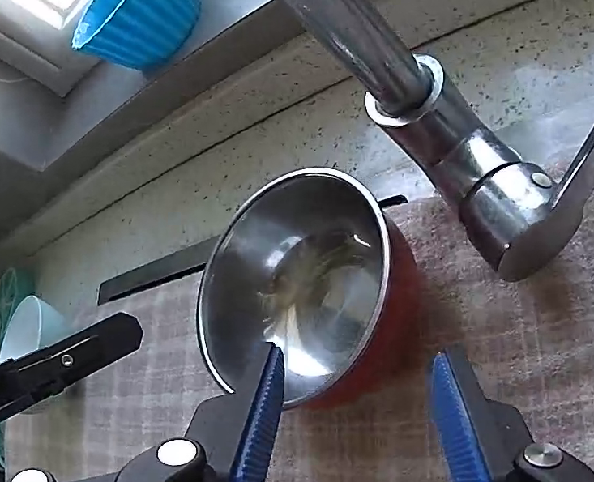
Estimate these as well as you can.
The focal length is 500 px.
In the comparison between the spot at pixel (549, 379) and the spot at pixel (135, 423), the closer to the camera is the spot at pixel (549, 379).
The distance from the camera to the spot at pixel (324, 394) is 7.3 inches.
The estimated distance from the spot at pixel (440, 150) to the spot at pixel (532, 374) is 4.0 inches.
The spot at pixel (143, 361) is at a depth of 14.2 inches.
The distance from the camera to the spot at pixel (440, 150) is 7.8 inches.
